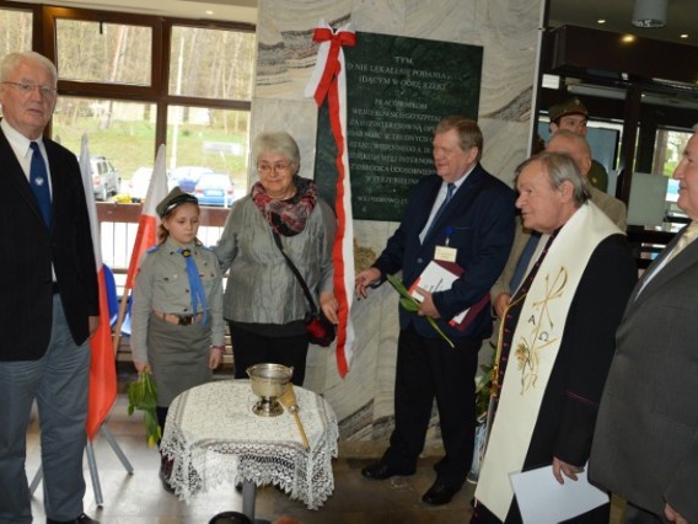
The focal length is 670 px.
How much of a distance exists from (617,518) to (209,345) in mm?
2053

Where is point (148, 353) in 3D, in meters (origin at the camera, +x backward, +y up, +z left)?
(-2.96, -0.41, 0.89)

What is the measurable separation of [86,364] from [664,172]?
125 inches

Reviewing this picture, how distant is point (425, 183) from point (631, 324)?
155cm

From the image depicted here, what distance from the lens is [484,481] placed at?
2301 mm

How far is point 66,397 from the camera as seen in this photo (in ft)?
8.49

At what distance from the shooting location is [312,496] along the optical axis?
7.04ft

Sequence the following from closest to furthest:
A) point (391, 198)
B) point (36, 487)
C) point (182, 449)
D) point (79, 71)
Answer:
point (182, 449) → point (36, 487) → point (391, 198) → point (79, 71)

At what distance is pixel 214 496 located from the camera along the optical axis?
301cm

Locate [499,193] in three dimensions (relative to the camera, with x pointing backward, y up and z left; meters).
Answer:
(-2.92, 0.30, -0.66)

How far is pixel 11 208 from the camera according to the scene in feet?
7.54

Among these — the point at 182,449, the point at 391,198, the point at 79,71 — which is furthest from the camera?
the point at 79,71

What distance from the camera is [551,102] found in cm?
359

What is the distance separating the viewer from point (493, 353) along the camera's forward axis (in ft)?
11.8

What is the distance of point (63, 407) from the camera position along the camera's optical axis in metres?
2.58

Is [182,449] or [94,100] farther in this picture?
[94,100]

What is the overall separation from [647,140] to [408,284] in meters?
1.70

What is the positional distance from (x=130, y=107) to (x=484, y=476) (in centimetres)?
416

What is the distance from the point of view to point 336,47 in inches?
126

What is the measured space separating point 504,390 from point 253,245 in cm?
126

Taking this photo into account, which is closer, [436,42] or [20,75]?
[20,75]

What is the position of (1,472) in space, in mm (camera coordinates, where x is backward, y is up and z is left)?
(-2405, -753, 1240)
